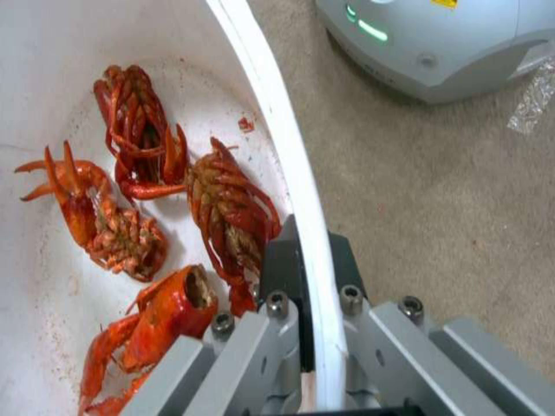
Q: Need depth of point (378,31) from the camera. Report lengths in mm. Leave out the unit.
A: 508
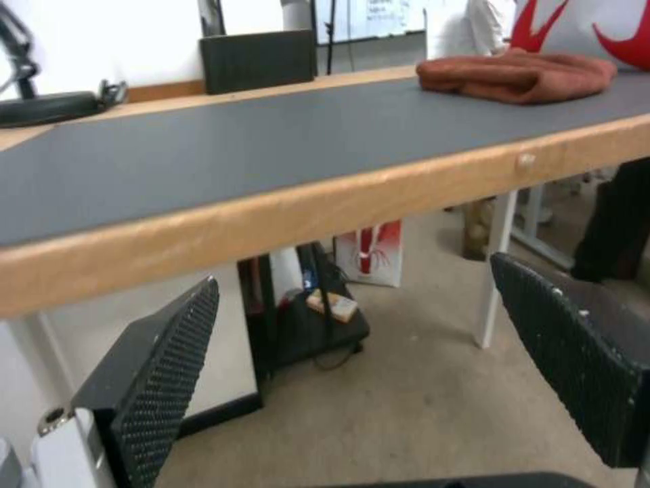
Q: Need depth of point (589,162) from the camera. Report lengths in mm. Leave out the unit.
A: 251
